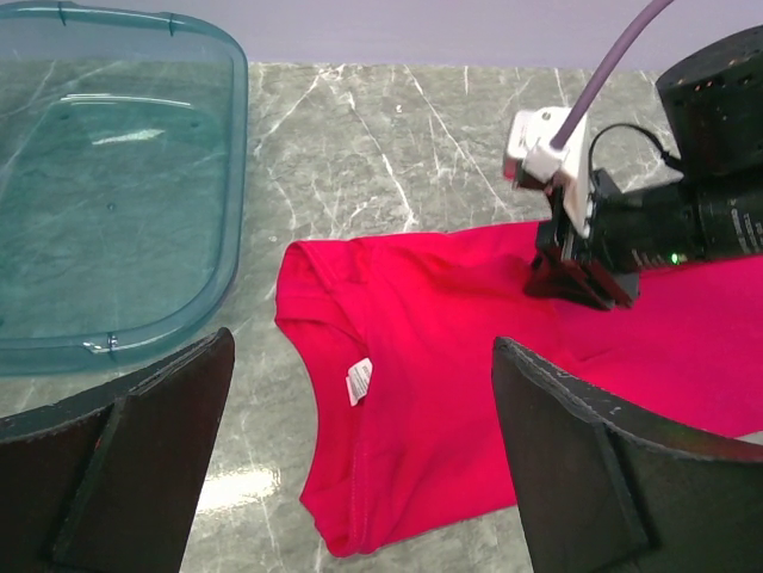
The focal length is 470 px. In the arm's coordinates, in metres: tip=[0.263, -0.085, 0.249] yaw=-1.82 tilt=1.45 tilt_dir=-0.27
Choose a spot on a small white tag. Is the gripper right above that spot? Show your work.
Small white tag: at (359, 376)
Where the gripper would land: (311, 481)
Gap right in the image ~ 0.028 m
Gap up in the image ~ 0.073 m
Image right, in the arm's axes = (cos(yaw), sin(yaw)) = (cos(-1.82), sin(-1.82)) = (-0.247, -0.969)
Image up, in the arm's axes = (-sin(yaw), cos(yaw)) = (0.969, -0.247)
Move = gap right * image right + gap up * image up = 0.028 * (-0.247, -0.969) + 0.073 * (0.969, -0.247) = (0.064, -0.045) m
Goal = tip + move = (0.263, -0.085) + (0.064, -0.045) = (0.327, -0.130) m
Length of the move = sqrt(0.064**2 + (-0.045)**2) = 0.078 m
Lined up (within 0.02 m)? 0.078 >= 0.02, so no
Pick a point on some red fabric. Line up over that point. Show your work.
Red fabric: at (409, 462)
Where the gripper would land: (311, 481)
Gap right in the image ~ 0.070 m
Gap up in the image ~ 0.014 m
Image right, in the arm's axes = (cos(yaw), sin(yaw)) = (cos(-1.82), sin(-1.82)) = (-0.247, -0.969)
Image up, in the arm's axes = (-sin(yaw), cos(yaw)) = (0.969, -0.247)
Move = gap right * image right + gap up * image up = 0.070 * (-0.247, -0.969) + 0.014 * (0.969, -0.247) = (-0.004, -0.071) m
Goal = tip + move = (0.263, -0.085) + (-0.004, -0.071) = (0.259, -0.156) m
Length of the move = sqrt((-0.004)**2 + (-0.071)**2) = 0.071 m
Already lined up (within 0.02 m)? 0.071 >= 0.02, so no
